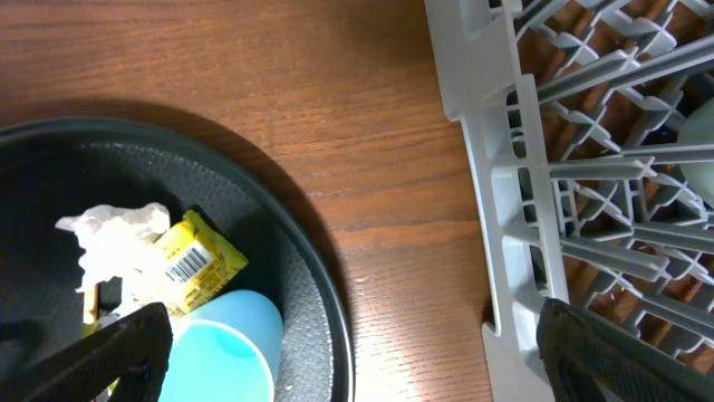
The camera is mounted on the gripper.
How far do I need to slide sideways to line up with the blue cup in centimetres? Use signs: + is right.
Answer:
-9.2
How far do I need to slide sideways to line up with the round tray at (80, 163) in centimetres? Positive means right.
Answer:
-19.9
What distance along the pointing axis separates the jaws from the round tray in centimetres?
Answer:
17.3
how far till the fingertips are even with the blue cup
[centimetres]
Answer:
11.3
